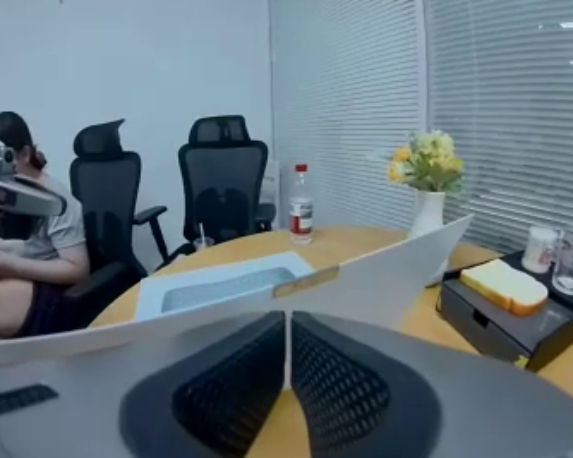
* **line length the spot at pixel 529,268 to the lid at pixel 379,278 (metres):** 0.45
* **the lid at pixel 379,278 observed depth (metres):** 0.18
* **which nearer the spot at pixel 299,24 or the spot at pixel 477,102:** spot at pixel 477,102
* **farther from lens, the spot at pixel 350,55 or the spot at pixel 292,138:** spot at pixel 292,138
* **lens-to-spot at pixel 242,6 distance (metres):** 1.50
* **range to the spot at pixel 359,28 (metres):** 0.88
